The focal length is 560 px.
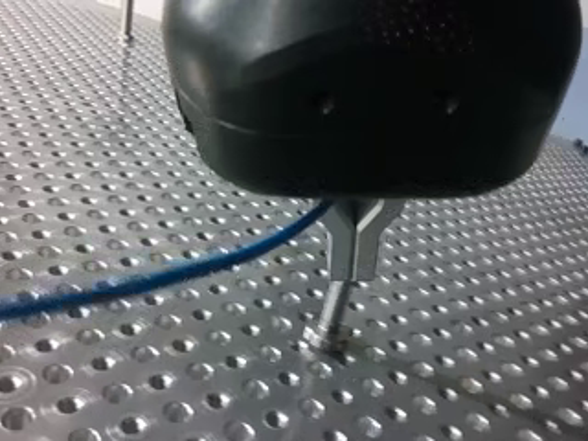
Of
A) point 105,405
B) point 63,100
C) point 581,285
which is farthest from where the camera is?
point 63,100

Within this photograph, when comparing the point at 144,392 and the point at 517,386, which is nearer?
the point at 144,392

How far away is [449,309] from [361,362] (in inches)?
2.86

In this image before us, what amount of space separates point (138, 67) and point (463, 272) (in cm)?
36.3

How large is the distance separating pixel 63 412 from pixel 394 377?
11.9 centimetres

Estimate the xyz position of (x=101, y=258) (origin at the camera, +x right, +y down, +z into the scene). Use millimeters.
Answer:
(-82, 16, 241)

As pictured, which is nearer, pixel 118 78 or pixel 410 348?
pixel 410 348

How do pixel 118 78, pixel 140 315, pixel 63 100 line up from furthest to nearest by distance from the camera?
pixel 118 78 → pixel 63 100 → pixel 140 315

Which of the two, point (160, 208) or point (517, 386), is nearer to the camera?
point (517, 386)

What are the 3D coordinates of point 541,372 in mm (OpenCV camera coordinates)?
(108, 66, 240)

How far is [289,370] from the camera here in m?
0.204

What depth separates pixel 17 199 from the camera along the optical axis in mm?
268

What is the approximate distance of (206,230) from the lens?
283 mm

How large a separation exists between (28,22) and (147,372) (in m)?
0.505

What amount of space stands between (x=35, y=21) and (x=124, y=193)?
385 millimetres

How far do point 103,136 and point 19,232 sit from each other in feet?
0.426

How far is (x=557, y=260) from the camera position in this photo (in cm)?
35.5

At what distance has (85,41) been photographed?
0.560m

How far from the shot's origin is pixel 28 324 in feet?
0.640

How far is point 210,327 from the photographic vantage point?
0.216 meters

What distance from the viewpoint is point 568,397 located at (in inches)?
8.95

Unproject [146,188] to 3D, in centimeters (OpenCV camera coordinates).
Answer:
(-8.1, -1.8, 31.0)

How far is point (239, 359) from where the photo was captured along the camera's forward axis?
0.670 ft
